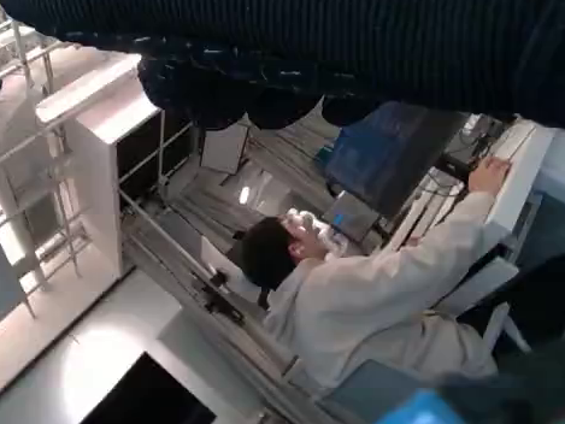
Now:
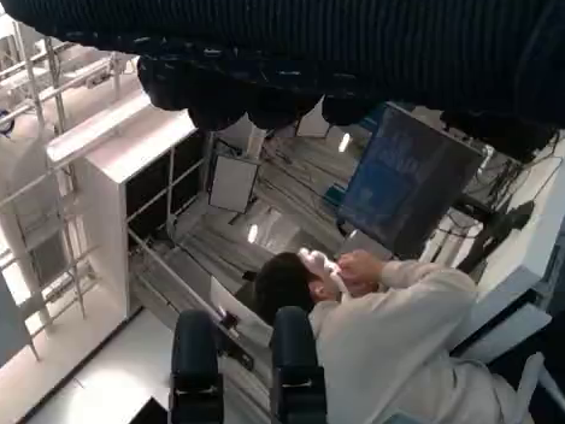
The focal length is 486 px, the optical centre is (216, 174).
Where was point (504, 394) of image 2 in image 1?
[469, 341]
